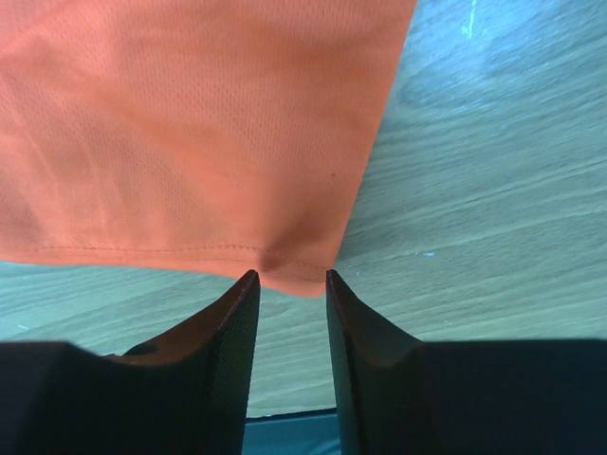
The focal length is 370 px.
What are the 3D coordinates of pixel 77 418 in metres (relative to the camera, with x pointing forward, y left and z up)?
(0.038, 0.023, -0.019)

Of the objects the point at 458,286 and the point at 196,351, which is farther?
the point at 458,286

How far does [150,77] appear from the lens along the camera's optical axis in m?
0.11

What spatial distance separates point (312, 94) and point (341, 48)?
1.5 cm

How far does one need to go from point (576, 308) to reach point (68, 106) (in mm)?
217

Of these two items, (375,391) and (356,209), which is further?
(356,209)

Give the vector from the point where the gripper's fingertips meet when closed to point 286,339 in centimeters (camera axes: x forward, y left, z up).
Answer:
(5.1, 0.4, -4.0)

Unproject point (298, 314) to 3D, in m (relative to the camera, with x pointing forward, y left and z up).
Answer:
(0.185, 0.004, -0.042)

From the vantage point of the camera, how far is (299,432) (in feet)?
0.92

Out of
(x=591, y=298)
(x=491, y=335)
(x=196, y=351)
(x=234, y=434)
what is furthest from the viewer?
(x=491, y=335)

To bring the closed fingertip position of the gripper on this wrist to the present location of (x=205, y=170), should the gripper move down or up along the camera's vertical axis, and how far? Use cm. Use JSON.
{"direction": "up", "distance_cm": 4.1}

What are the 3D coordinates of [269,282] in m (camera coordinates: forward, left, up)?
(0.167, 0.016, -0.023)

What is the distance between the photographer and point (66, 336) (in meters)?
0.22

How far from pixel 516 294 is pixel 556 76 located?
0.10 metres

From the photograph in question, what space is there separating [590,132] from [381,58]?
6.8 centimetres

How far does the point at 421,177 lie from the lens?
128mm

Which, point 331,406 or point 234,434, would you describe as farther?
point 331,406

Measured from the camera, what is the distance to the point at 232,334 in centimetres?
9.2

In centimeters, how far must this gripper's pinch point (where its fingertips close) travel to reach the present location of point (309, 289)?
2.2

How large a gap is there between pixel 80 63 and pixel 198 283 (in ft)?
0.33

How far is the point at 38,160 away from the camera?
0.14 meters

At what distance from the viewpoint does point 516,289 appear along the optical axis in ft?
0.53

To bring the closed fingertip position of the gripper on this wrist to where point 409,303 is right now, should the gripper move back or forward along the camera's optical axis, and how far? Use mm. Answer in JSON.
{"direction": "forward", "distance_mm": 23}

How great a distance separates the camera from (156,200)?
0.14 metres

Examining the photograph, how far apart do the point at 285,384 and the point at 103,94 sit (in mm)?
191

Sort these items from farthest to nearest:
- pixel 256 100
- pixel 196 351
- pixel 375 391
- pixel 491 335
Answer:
pixel 491 335 > pixel 256 100 > pixel 196 351 > pixel 375 391

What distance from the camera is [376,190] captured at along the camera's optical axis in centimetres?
13.2
